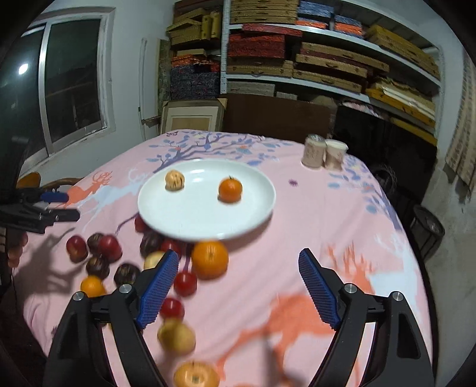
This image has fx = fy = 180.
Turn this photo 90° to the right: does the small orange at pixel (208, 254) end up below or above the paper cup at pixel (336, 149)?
above
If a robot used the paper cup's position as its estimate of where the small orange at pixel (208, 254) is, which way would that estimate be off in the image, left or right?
right
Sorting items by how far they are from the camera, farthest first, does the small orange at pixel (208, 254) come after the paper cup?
yes
